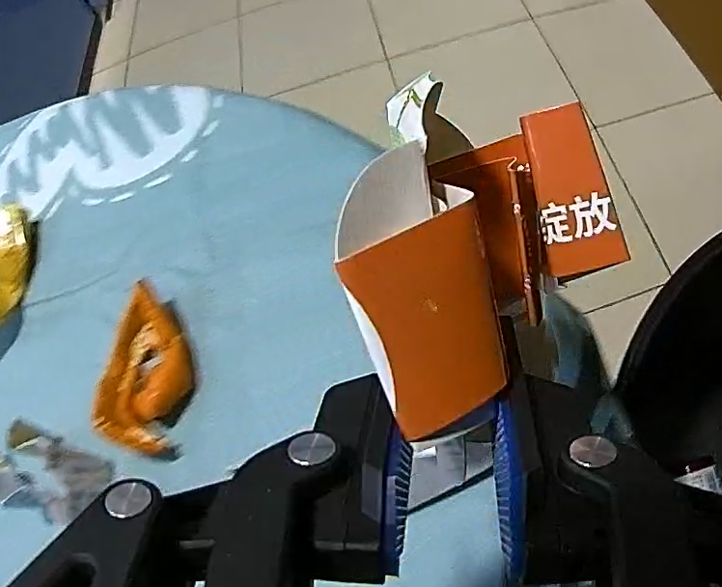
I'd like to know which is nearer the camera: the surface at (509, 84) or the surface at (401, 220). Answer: The surface at (401, 220)
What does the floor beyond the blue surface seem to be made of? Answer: It seems to be made of beige tiles with darker grout lines.
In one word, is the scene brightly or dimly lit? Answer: Brightly
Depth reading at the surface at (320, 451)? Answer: Around 3.3 in
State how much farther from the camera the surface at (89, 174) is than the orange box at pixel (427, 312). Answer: Around 7.9 in
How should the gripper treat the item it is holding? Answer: It should hold it gently, since the thin walls could bend or crush under a hard squeeze.
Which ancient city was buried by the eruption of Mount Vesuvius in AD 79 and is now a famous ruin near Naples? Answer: Pompeii
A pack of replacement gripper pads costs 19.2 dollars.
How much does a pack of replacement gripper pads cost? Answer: A pack of replacement gripper pads costs 19.2 dollars.
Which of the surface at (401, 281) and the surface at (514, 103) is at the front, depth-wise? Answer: The surface at (401, 281)
